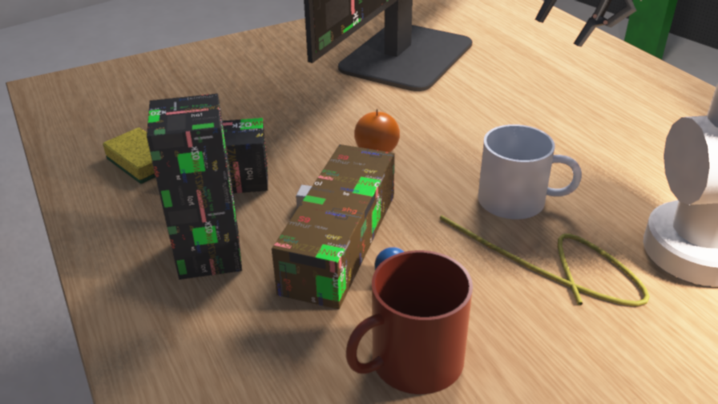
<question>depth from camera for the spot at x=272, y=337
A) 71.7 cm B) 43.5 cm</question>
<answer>A) 71.7 cm</answer>
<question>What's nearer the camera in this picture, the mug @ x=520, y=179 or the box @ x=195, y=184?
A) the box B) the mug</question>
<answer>A) the box</answer>
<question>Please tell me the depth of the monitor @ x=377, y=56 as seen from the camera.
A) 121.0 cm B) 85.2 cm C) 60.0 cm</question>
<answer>A) 121.0 cm</answer>
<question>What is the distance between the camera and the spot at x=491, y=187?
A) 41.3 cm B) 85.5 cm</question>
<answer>B) 85.5 cm</answer>
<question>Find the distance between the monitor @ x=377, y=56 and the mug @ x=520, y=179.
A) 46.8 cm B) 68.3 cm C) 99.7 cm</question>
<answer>A) 46.8 cm</answer>
